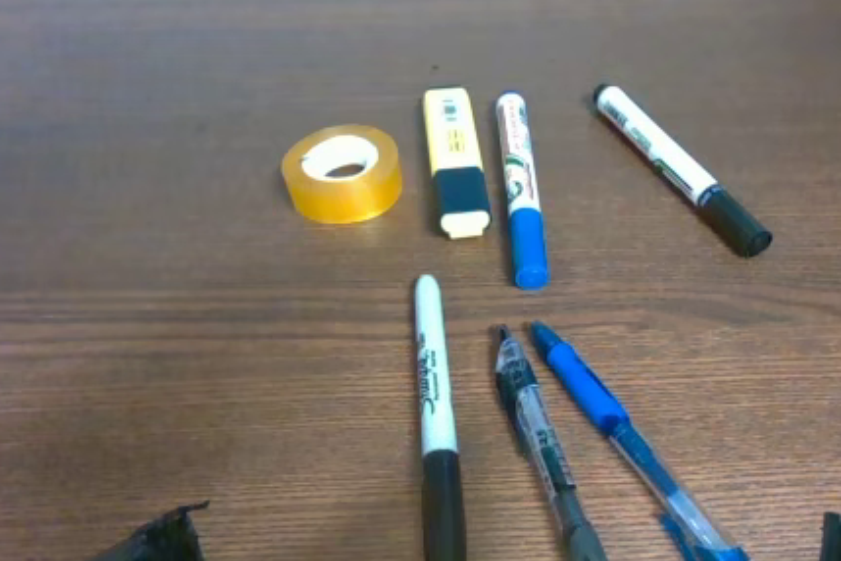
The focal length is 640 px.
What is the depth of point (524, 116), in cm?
34.2
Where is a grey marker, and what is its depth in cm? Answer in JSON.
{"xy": [516, 379], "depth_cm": 23.9}
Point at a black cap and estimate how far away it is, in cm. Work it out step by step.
Pixel: (743, 232)
Opposite edges: (705, 194), (762, 251)
Span in the image = sqrt((762 - 705)**2 + (251 - 194)**2) = 81 px
Actual span ~ 3.8 cm
Depth = focal length * actual span / span in the image = 640 * 3.8 / 81 = 30.0 cm
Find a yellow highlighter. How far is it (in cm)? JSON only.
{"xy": [447, 102], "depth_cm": 34.4}
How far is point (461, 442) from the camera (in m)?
0.23
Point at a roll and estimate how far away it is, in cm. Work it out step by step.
Pixel: (342, 163)
Opposite edges: (283, 174), (400, 174)
Span in the image = 400 - 283 = 117 px
Actual span ~ 5.5 cm
Depth = focal length * actual span / span in the image = 640 * 5.5 / 117 = 30.1 cm
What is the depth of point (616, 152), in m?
0.34
